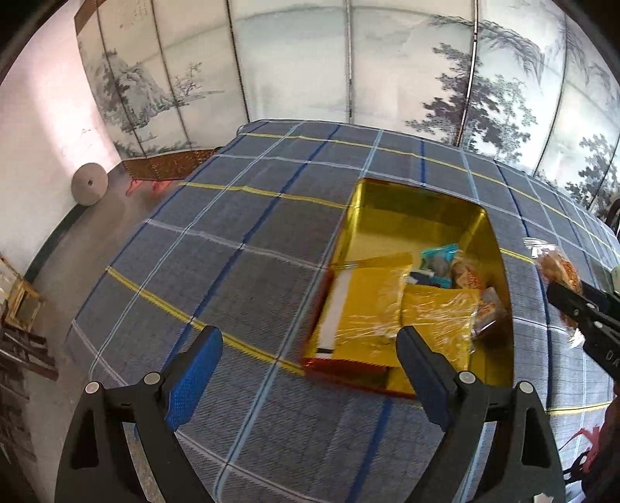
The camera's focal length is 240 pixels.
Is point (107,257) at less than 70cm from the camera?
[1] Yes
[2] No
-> 2
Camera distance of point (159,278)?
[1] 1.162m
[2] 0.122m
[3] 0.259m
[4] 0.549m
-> 3
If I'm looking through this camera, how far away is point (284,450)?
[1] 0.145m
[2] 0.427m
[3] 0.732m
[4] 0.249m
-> 1
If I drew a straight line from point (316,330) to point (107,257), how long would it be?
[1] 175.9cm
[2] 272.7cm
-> 1
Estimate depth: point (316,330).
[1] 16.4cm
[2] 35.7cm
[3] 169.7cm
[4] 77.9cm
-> 1
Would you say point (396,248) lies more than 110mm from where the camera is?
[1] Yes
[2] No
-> 1
